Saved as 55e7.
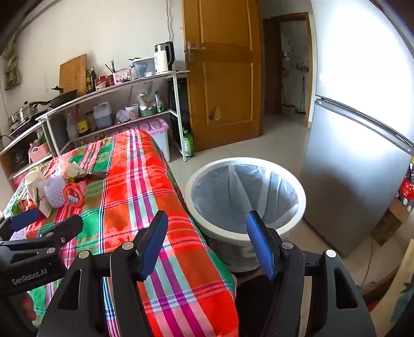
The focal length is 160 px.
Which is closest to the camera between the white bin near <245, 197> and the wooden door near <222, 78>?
Should be the white bin.
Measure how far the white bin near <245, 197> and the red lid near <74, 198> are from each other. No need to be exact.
It's about 411 mm.
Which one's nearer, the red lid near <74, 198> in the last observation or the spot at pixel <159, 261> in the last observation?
That would be the spot at pixel <159, 261> in the last observation.
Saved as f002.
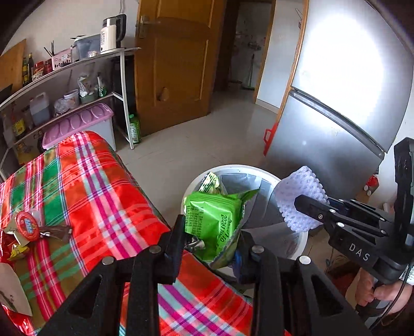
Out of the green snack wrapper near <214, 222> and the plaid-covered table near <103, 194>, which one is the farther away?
The plaid-covered table, I'd say.
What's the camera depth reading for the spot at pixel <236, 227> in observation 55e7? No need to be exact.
Looks like 449 mm.
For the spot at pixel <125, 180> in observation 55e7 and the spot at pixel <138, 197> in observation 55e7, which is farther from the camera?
The spot at pixel <125, 180> in observation 55e7 sits farther back.
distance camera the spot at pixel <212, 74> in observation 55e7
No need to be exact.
It's 1130 mm away.
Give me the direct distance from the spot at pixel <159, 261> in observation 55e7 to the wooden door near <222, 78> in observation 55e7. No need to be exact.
Close to 1391 mm.
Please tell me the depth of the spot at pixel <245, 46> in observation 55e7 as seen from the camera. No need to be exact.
Roughly 1072 mm.
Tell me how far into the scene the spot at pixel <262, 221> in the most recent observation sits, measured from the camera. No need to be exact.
Looks like 394 mm.
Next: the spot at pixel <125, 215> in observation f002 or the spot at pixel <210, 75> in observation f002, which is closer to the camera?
Going with the spot at pixel <125, 215> in observation f002.
